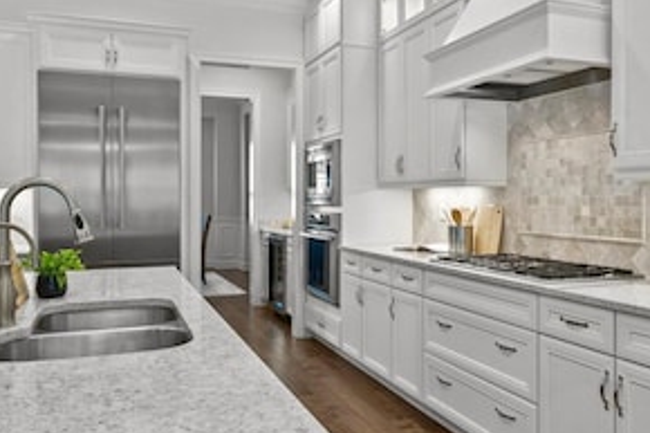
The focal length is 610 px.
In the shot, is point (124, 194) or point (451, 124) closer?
point (451, 124)

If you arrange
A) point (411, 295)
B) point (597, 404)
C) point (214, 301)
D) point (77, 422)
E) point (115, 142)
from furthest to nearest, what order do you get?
1. point (214, 301)
2. point (115, 142)
3. point (411, 295)
4. point (597, 404)
5. point (77, 422)

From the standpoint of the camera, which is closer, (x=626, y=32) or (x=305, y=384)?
(x=626, y=32)

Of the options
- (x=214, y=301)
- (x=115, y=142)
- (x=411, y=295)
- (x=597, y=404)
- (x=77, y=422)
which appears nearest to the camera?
(x=77, y=422)

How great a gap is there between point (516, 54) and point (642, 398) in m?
1.50

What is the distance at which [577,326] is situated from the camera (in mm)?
2265

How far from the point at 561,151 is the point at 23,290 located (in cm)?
258

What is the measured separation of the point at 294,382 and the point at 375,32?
2.63m

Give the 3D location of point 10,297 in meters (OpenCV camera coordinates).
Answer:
(-0.85, 0.22, 1.66)

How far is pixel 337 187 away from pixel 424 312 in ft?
5.00

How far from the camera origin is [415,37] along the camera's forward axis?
3988 millimetres

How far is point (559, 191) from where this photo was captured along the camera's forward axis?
3213mm

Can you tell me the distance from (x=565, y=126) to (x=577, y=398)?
147 centimetres

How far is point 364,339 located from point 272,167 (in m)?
4.00

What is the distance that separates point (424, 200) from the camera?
180 inches

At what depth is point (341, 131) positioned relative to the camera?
4.59m

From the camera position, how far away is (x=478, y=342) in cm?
288

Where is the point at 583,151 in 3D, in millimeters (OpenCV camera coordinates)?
(1294, -325, 3029)

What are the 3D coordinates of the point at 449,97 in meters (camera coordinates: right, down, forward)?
(0.70, -0.67, 3.42)

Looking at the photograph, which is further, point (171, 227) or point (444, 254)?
point (171, 227)

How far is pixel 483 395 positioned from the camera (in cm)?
284

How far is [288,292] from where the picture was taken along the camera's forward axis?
5985mm

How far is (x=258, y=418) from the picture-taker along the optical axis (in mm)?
969
